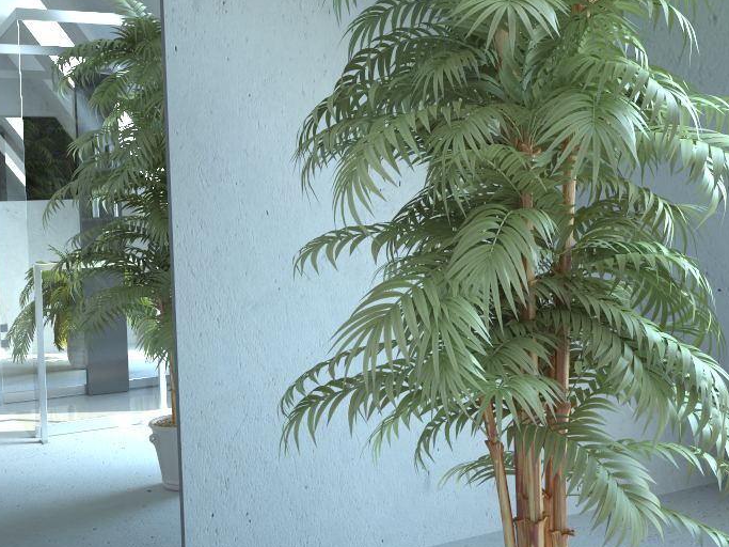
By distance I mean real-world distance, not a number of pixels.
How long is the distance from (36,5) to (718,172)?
5.75 ft

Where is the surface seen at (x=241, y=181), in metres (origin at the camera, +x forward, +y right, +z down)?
(2.69, -0.35, -0.26)

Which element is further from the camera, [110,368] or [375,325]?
[110,368]

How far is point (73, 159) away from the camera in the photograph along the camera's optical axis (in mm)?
2458

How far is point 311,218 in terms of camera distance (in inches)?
110

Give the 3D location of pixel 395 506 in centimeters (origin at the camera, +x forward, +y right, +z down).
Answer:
(299, 9, 73)

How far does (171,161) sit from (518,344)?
128cm

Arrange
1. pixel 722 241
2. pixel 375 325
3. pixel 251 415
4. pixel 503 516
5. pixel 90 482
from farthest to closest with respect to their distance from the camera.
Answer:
1. pixel 722 241
2. pixel 251 415
3. pixel 90 482
4. pixel 503 516
5. pixel 375 325

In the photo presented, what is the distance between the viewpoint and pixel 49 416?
2.46 meters

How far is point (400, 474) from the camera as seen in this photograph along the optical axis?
9.83 ft

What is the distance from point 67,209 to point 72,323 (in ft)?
0.99

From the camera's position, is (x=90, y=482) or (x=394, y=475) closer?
(x=90, y=482)

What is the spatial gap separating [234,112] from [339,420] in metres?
0.97

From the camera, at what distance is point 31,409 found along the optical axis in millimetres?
2436

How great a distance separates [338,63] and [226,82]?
1.22ft

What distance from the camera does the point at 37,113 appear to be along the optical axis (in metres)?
2.41

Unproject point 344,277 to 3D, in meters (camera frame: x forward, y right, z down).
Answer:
(2.87, -0.06, 0.01)

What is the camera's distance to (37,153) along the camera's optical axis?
241 centimetres

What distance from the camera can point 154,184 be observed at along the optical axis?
2.57m

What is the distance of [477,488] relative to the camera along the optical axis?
315 centimetres

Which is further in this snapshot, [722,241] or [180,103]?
[722,241]

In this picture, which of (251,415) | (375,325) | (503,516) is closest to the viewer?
(375,325)

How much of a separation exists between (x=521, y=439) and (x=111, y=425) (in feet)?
4.17
